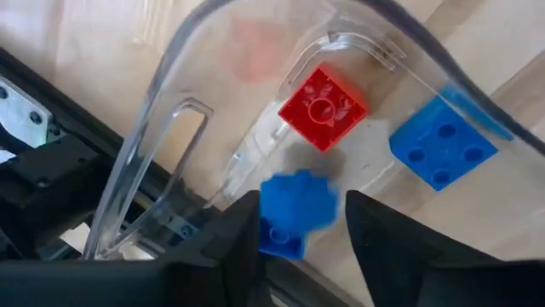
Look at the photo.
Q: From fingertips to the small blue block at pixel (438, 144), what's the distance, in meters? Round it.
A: approx 0.07 m
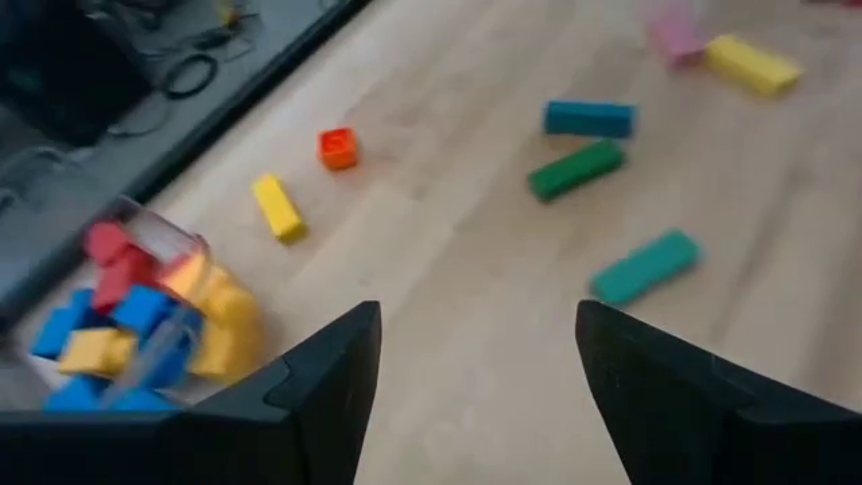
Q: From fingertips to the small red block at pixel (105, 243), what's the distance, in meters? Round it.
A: approx 0.41 m
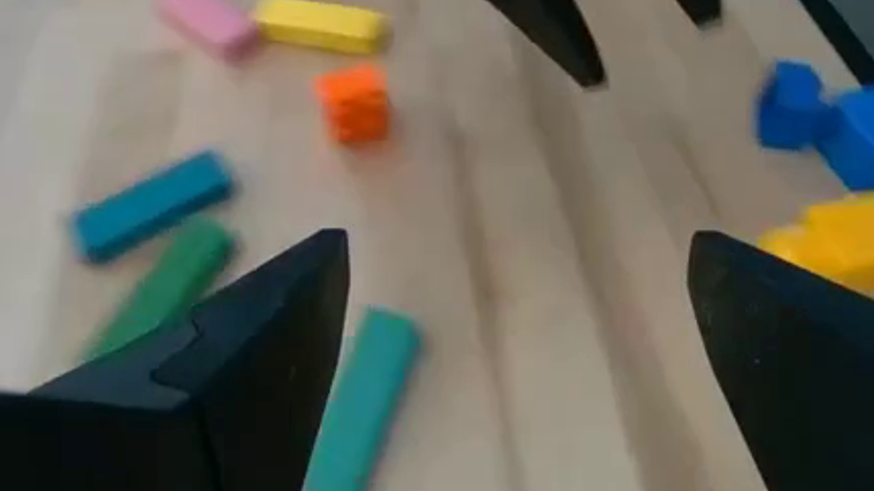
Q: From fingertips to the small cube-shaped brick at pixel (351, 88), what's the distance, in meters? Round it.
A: approx 0.23 m
